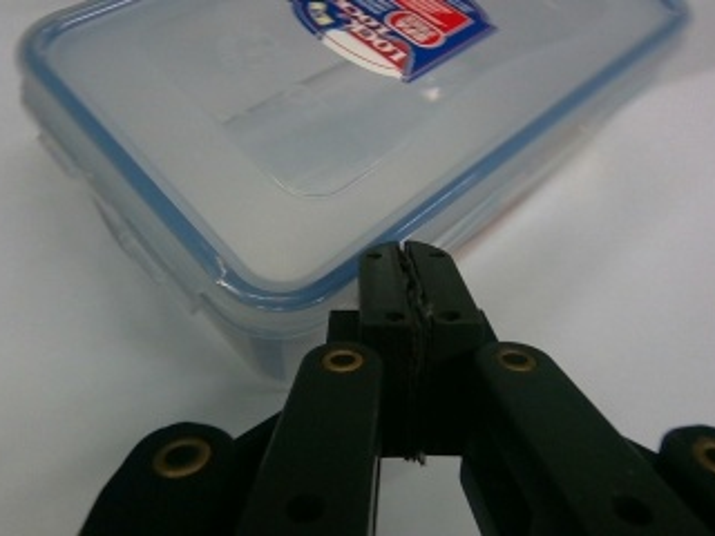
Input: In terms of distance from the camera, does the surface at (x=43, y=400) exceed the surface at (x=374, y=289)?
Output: Yes
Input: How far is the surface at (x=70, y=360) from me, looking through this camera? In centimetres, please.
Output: 15.6
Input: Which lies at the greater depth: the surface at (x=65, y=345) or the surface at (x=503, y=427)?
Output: surface at (x=65, y=345)
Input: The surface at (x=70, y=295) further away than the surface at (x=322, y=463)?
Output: Yes
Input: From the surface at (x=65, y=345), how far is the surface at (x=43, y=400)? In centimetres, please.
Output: 1.9
